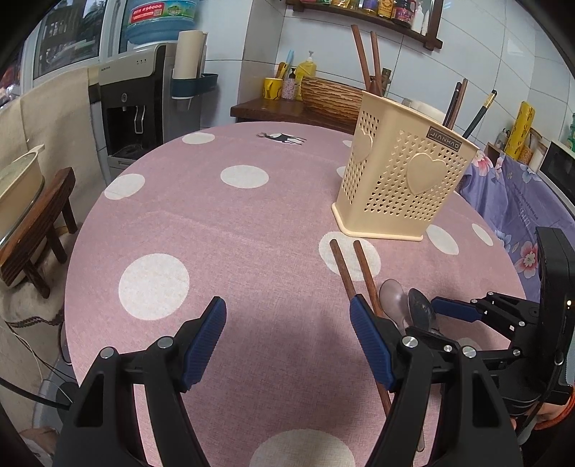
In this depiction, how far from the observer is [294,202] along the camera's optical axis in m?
0.279

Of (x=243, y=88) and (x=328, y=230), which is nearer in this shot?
(x=328, y=230)

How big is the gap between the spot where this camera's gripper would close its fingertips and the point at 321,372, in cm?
6.6

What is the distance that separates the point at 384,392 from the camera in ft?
0.415

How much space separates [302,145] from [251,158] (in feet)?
0.466

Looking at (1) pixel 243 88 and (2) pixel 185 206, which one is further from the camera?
(1) pixel 243 88

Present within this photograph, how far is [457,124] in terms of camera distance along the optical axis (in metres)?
0.812

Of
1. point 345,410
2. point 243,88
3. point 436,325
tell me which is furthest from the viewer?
point 243,88

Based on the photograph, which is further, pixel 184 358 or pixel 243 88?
pixel 243 88

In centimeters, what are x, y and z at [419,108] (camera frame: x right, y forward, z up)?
(42.4, 51.9, 42.6)

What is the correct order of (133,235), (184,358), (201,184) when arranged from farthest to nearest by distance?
(201,184), (133,235), (184,358)

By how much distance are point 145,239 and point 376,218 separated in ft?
0.836

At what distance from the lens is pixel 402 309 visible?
7.00 inches

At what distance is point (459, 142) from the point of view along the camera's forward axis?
0.523 ft

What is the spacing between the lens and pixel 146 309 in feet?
0.477

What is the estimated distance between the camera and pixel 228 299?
169 mm

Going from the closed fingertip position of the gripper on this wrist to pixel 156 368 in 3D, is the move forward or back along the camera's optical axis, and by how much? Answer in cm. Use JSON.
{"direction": "back", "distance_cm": 7.4}

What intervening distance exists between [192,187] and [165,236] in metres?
0.094

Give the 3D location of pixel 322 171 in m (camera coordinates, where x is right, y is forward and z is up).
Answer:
(0.058, 0.358, 0.117)

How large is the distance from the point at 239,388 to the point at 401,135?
23.7 centimetres

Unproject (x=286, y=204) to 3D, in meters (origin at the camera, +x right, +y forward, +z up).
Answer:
(-0.001, 0.272, 0.045)

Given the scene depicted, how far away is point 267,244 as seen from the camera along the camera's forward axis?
21.9cm

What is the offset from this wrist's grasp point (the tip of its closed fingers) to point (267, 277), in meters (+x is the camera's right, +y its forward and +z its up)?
(-0.018, 0.061, 0.003)

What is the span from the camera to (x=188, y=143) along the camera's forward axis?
1.227 feet

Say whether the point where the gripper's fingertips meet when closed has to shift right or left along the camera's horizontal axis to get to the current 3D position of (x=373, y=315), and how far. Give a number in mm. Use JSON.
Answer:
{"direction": "right", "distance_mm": 40}

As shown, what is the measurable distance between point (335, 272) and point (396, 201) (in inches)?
4.15

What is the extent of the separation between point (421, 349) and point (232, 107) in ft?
2.714
